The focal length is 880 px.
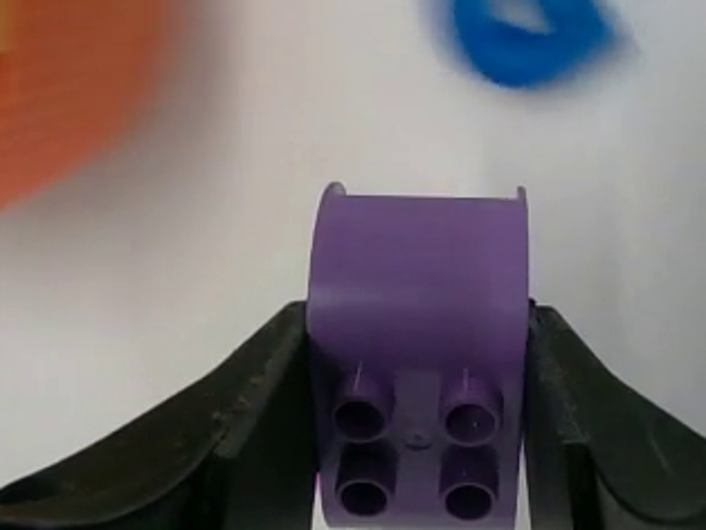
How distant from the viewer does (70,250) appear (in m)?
0.32

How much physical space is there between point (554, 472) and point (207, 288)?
22.0 cm

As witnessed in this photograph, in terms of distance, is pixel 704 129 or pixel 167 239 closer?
pixel 704 129

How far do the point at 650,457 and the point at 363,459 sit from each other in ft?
0.21

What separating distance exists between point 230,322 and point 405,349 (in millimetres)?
182

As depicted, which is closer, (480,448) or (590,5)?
(480,448)

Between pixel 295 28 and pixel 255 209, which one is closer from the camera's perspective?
pixel 295 28

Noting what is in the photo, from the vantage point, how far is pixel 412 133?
26.4 cm

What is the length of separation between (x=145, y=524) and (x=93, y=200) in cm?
25.4

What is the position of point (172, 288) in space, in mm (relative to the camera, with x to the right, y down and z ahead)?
(-60, 8, 308)

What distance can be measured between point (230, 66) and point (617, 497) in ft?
0.76

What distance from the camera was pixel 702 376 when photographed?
10.20 inches

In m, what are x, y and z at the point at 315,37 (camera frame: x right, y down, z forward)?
(-0.011, -0.068, 0.264)

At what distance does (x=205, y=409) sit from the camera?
10.1 centimetres

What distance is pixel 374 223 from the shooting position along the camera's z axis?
0.14m

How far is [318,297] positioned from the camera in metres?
0.13

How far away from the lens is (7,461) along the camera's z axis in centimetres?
35.6

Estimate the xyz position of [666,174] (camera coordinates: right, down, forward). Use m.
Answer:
(0.090, -0.026, 0.244)

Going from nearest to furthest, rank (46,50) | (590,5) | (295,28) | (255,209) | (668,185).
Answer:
(46,50) < (590,5) < (668,185) < (295,28) < (255,209)

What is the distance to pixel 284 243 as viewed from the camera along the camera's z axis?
0.949 feet

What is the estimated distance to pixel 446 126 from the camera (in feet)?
0.85

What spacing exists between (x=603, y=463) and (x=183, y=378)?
9.99 inches

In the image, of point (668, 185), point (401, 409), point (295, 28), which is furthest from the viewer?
point (295, 28)
